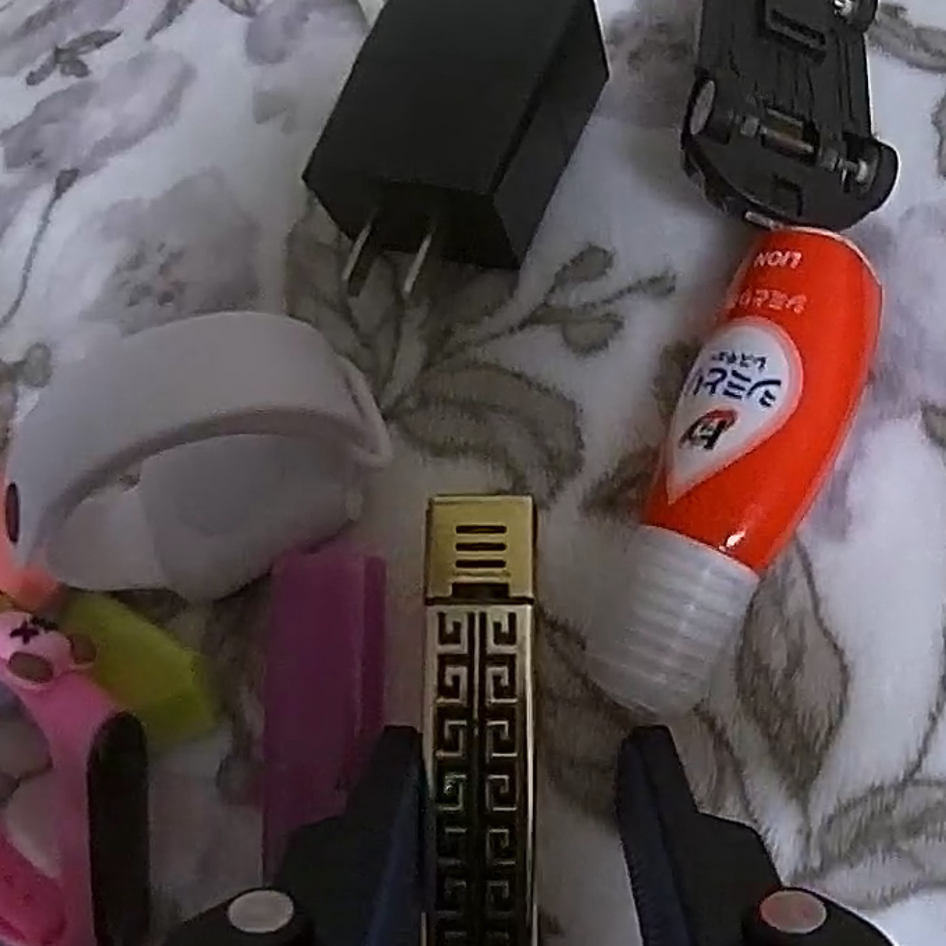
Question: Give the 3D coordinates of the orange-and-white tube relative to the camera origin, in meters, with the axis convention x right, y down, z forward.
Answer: 0.036, -0.020, 0.114

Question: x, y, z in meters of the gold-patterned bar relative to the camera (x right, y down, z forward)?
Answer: -0.005, 0.057, 0.115

